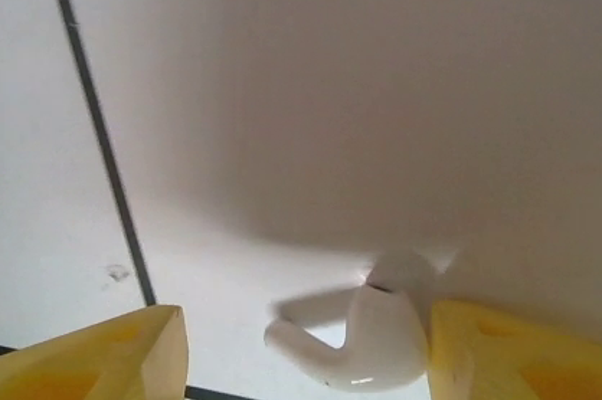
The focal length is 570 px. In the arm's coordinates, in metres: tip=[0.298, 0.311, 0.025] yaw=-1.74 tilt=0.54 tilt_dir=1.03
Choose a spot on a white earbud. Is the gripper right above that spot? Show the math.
White earbud: pixel (363, 335)
Spot straight below the gripper: (337, 296)
Error right in the image ≈ 0.008 m
Error up in the image ≈ -0.003 m
Image right, in the arm's axes = (cos(yaw), sin(yaw)) = (cos(-1.74), sin(-1.74)) = (-0.168, -0.986)
Image up, in the arm's axes = (-sin(yaw), cos(yaw)) = (0.986, -0.168)
Move = error right × image right + error up × image up = 0.008 × (-0.168, -0.986) + (-0.003) × (0.986, -0.168) = (-0.004, -0.007) m
Goal = tip + move = (0.298, 0.311) + (-0.004, -0.007) = (0.294, 0.304) m
Length of the move = √((-0.004)² + (-0.007)²) = 0.008 m
Lined up (within 0.02 m)? 0.008 < 0.02, so yes
